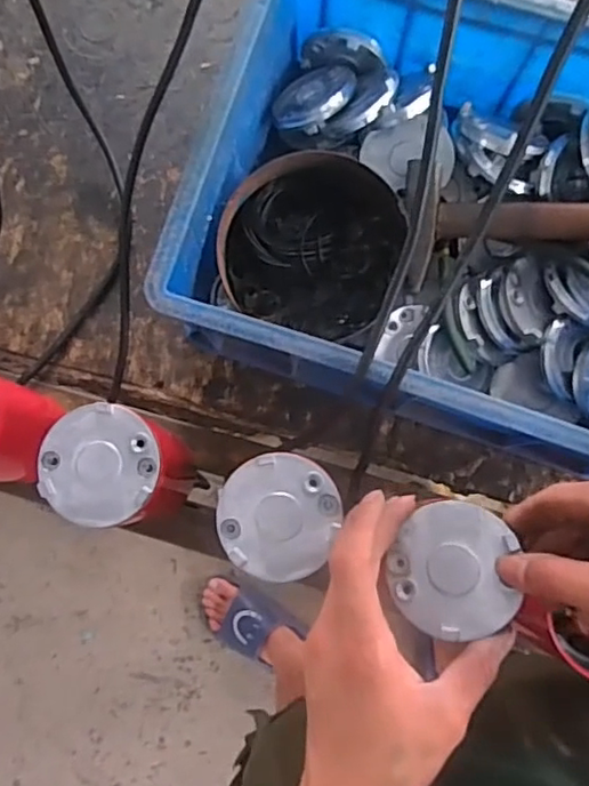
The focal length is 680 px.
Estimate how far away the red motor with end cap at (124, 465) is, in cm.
50.3
